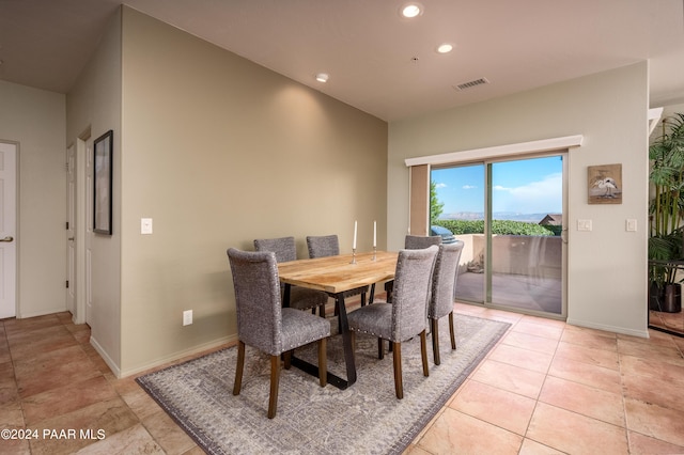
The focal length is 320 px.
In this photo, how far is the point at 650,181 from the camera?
3.78m

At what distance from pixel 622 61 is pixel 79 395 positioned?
5.24m

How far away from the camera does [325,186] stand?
3938mm

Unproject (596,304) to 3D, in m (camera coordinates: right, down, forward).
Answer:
(2.67, 0.81, 3.32)

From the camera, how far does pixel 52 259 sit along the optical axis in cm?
375

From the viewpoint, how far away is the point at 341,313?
7.00 feet

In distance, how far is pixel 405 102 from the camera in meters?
4.12

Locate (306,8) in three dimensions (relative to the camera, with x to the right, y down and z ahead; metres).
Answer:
(-0.26, -1.59, 2.29)

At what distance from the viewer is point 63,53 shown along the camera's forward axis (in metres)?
2.83

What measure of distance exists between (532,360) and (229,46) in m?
3.73

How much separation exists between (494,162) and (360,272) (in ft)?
9.04

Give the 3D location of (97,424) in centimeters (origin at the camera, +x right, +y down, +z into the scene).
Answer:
(-136, 110, 177)

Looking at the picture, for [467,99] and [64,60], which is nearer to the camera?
[64,60]

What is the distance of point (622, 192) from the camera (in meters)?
3.16

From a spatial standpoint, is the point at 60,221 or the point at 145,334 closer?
the point at 145,334

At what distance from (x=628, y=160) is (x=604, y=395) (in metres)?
2.34

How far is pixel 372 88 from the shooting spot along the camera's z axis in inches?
146

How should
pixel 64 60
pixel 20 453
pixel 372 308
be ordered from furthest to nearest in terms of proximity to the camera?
pixel 64 60
pixel 372 308
pixel 20 453

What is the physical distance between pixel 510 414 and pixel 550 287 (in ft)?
7.93

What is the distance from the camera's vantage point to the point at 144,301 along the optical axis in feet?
7.90

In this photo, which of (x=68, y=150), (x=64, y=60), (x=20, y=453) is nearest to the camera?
(x=20, y=453)

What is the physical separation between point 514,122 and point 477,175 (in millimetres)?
761

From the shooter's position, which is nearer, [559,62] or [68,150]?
[559,62]
